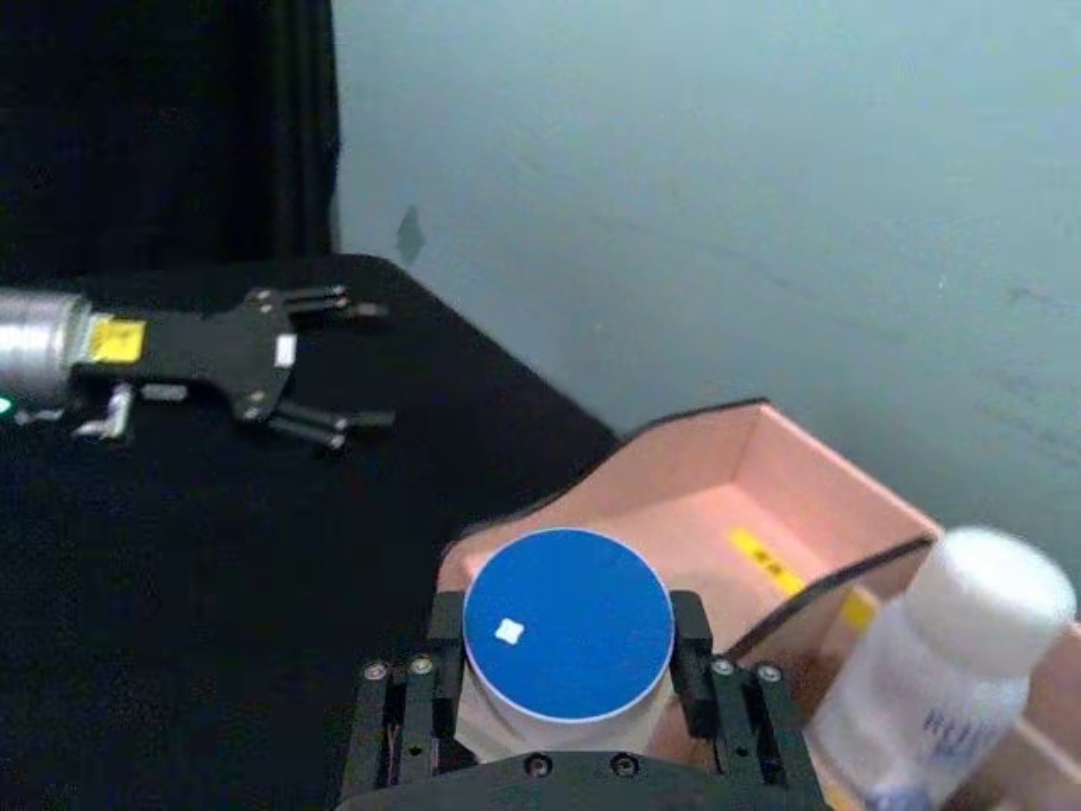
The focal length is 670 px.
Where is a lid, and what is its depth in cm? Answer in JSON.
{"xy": [988, 598], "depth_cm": 17.4}
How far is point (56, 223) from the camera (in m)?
0.791
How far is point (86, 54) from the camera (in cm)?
72.8
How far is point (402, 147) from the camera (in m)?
0.767
